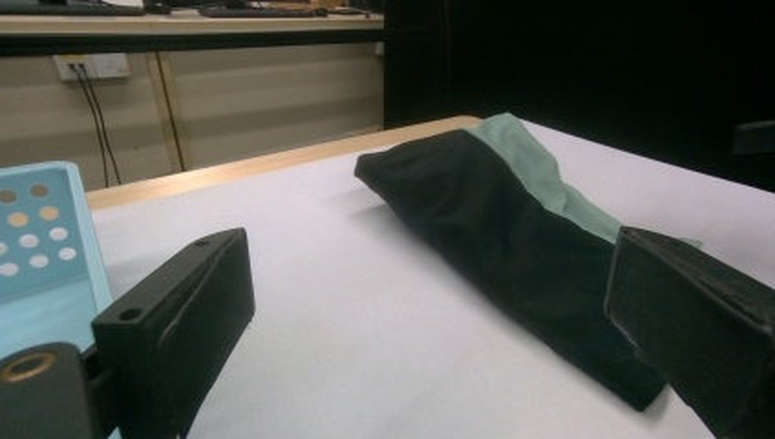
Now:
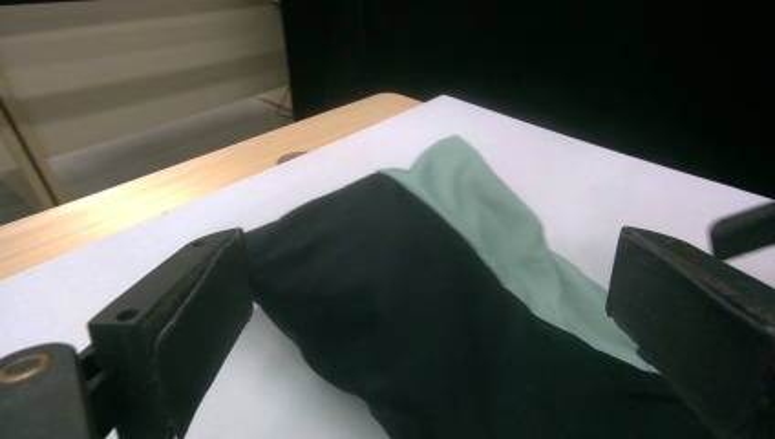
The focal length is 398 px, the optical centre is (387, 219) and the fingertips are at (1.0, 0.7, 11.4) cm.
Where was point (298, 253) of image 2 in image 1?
[403, 162]
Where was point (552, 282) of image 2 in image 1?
[561, 196]
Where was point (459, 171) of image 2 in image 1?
[505, 128]
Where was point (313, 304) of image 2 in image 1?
[410, 184]
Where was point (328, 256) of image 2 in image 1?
[421, 163]
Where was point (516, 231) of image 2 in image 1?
[539, 164]
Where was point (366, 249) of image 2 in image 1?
[443, 160]
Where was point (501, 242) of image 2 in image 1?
[528, 169]
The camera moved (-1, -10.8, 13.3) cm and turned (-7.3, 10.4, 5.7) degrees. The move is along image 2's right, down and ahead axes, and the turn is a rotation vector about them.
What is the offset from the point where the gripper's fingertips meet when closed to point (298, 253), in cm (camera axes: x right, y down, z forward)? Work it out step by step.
Match in image 1: (403, 162)
Lens distortion: small
With the camera's turn undone = (403, 162) rotated by (7.3, -10.4, -5.7) degrees = (321, 110)
Disparity in y = 110 − 253 = -143 px
Pixels from centre = 110 − 219 = -109 px
Depth = (focal length × move down − pixels from centre × move ahead) ÷ disparity = (398 × (-10.8) − (-109) × 13.3) ÷ (-143) = (-4298.4 − (-1449.7)) ÷ (-143) = -2848.7 ÷ (-143) = 19.9 cm
Right of the camera = (x − centre x) × depth ÷ focal length = (298 − 387) × 19.9 ÷ 398 = -4.5 cm
Down from the camera = (y − centre y) × depth ÷ focal length = (253 − 219) × 19.9 ÷ 398 = 1.7 cm
From the fingertips = (right, down, depth) − fingertips = (-4.5, 1.7, 19.9) − (1.0, 0.7, 11.4) = (-5.5, 1.0, 8.5) cm
If I closed now, would that point be between the fingertips? no
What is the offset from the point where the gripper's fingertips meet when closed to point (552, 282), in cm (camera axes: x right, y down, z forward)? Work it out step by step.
Match in image 1: (561, 196)
Lens distortion: small
With the camera's turn undone = (561, 196) rotated by (7.3, -10.4, -5.7) degrees = (477, 134)
Disparity in y = 134 − 282 = -148 px
Pixels from centre = 134 − 219 = -85 px
Depth = (focal length × move down − pixels from centre × move ahead) ÷ disparity = (398 × (-10.8) − (-85) × 13.3) ÷ (-148) = (-4298.4 − (-1130.5)) ÷ (-148) = -3167.9 ÷ (-148) = 21.4 cm
Right of the camera = (x − centre x) × depth ÷ focal length = (552 − 387) × 21.4 ÷ 398 = 8.9 cm
Down from the camera = (y − centre y) × depth ÷ focal length = (282 − 219) × 21.4 ÷ 398 = 3.4 cm
From the fingertips = (right, down, depth) − fingertips = (8.9, 3.4, 21.4) − (1.0, 0.7, 11.4) = (7.9, 2.7, 10.0) cm
If I closed now, would that point be between the fingertips? no
